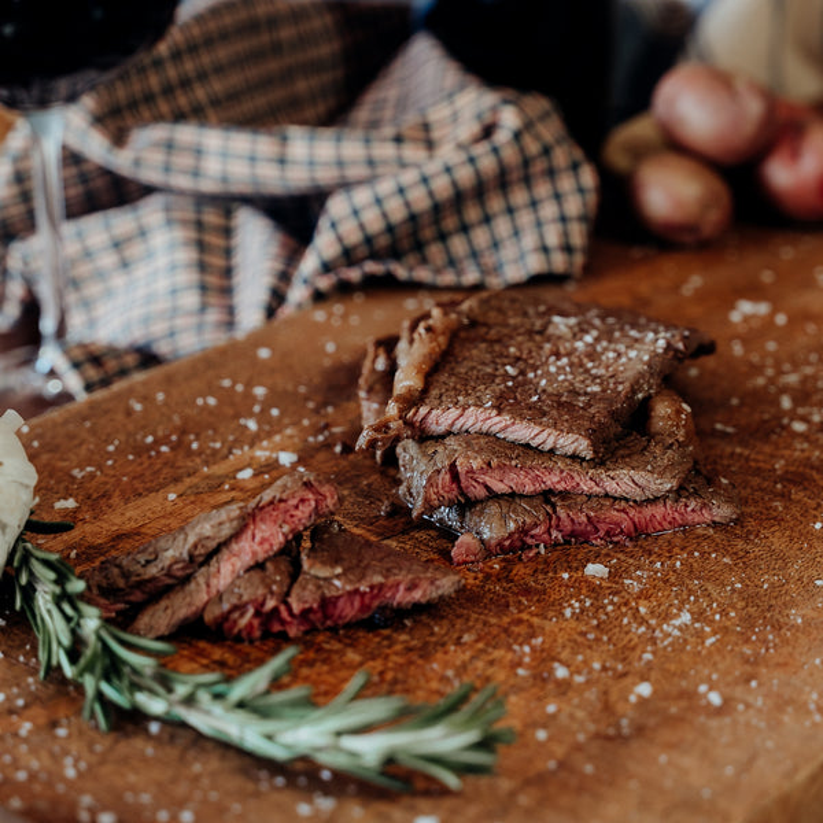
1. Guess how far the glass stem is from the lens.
The depth is 57.3 cm.
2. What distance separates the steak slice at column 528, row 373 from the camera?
About 45.4 cm.
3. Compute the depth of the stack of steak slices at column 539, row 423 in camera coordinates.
Close to 43.0 cm.
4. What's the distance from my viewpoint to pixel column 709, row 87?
Approximately 63.0 cm.
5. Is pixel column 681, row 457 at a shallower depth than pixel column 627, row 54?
Yes.
